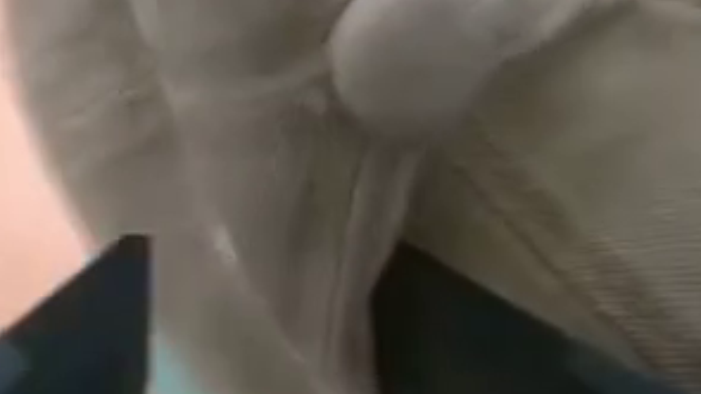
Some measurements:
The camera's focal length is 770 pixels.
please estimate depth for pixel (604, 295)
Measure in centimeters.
About 11.0 centimeters
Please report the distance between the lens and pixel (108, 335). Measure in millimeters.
About 73 millimeters
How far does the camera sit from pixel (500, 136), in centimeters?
About 11.1 centimeters
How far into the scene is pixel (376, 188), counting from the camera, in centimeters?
About 10.1 centimeters
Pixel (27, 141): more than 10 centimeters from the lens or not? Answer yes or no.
Yes
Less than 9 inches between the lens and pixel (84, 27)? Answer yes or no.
Yes
